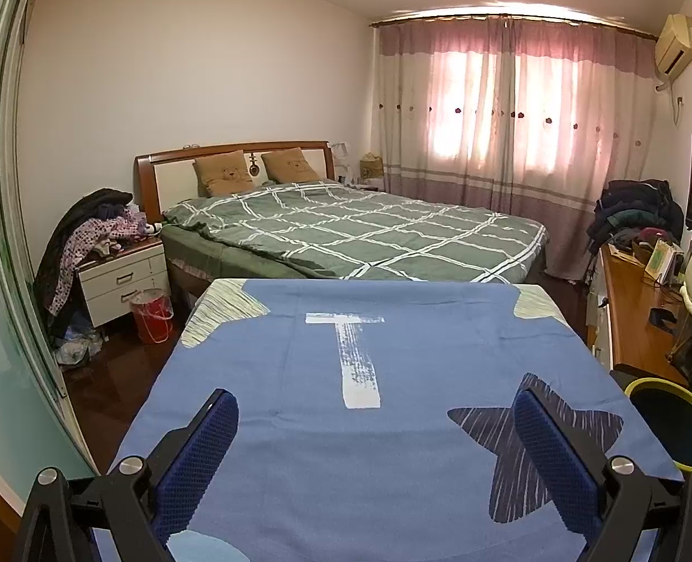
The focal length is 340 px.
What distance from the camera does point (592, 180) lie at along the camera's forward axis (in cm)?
231.7

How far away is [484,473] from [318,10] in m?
3.809

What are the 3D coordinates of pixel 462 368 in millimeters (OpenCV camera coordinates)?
(148, 111, 406)

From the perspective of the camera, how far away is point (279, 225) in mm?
1823

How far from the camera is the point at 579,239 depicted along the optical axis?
248.1 cm

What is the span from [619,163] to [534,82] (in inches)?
41.87

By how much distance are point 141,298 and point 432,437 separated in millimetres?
1957

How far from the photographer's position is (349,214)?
84.03 inches

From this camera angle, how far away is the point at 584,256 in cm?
248.0

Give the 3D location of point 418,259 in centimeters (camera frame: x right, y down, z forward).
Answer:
(28.4, -8.6, 132.4)

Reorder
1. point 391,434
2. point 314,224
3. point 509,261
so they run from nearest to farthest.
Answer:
point 391,434
point 509,261
point 314,224

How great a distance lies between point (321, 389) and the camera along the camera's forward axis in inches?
14.71

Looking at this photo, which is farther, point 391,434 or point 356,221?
point 356,221

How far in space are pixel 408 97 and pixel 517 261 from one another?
2.650 metres

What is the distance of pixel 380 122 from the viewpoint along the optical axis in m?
3.532

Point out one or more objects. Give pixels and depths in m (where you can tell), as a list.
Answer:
- table (274,489): 0.248 m
- dark star (513,461): 0.264 m
- green checked bed (352,228): 1.808 m
- white nightstand (122,279): 1.695 m
- red bucket (153,314): 1.719 m
- bin (677,423)

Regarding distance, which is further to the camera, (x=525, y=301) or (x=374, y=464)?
(x=525, y=301)

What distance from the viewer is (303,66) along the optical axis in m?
2.779
